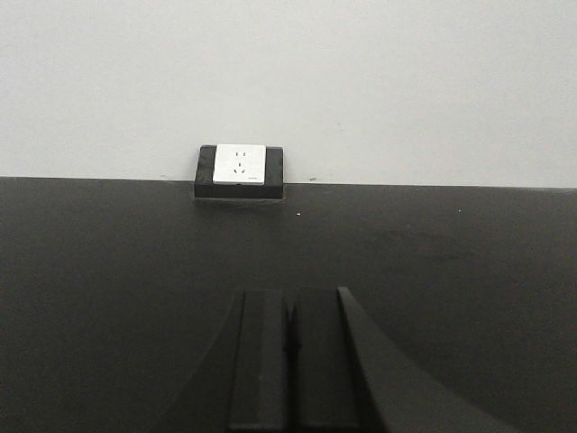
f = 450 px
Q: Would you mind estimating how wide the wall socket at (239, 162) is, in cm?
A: about 8.5 cm
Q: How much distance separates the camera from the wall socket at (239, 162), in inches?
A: about 29.9 in
